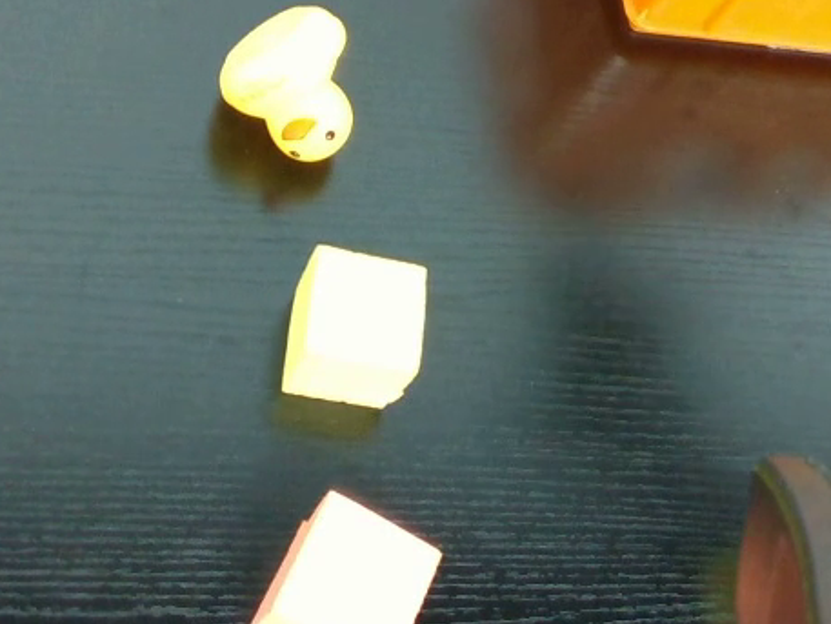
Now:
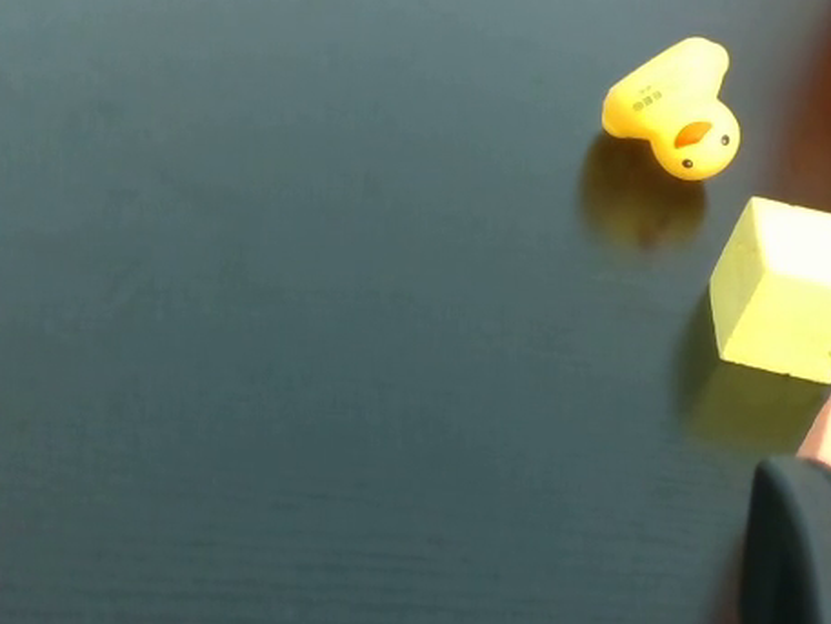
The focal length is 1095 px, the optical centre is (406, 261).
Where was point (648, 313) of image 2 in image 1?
[224, 341]
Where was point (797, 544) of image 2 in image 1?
on the gripper
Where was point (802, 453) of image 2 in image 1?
[288, 559]
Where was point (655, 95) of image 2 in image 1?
[258, 93]
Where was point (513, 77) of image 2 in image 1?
[142, 11]
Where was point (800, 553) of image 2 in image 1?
on the gripper
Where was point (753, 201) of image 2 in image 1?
[319, 249]
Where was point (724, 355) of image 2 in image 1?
[284, 389]
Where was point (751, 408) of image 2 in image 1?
[300, 446]
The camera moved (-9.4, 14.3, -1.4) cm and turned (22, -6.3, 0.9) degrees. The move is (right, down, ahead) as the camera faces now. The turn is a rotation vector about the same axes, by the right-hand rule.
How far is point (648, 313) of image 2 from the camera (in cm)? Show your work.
Same point in image 1: (224, 341)
Lens distortion: small
Corrected for the turn = (224, 341) rotated by (-22, 6.3, -0.9) degrees = (339, 798)
Shift in y = 798 - 313 = 485 px
Pixels from centre = 798 - 261 = 537 px
Depth = (focal length * move down - pixels from centre * move ahead) / shift = (1095 * 14.3 - 537 * (-1.4)) / 485 = (15658.5 - (-751.8)) / 485 = 16410.3 / 485 = 33.8 cm
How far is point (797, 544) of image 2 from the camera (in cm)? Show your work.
Same point in image 1: it moves with the camera, so can't triangulate
Depth ~ 9.4 cm
